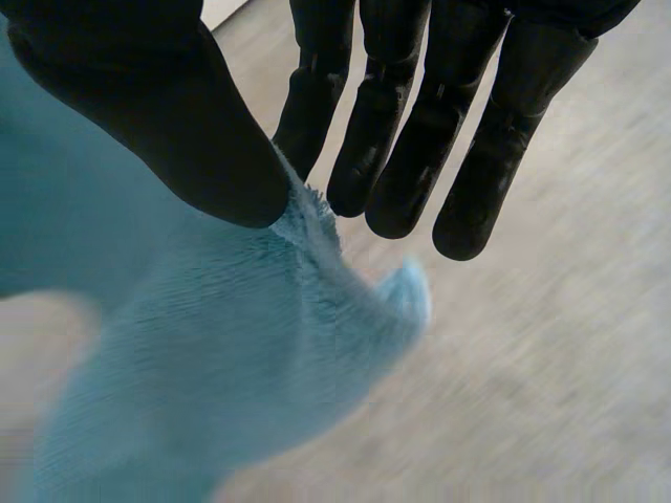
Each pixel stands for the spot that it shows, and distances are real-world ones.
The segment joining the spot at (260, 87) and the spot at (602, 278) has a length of 69 cm.
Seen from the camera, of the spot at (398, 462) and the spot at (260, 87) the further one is the spot at (260, 87).
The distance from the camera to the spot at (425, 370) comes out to 56 cm.
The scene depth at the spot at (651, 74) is 71 cm.
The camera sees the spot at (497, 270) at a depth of 61 cm.
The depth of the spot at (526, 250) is 62 cm.
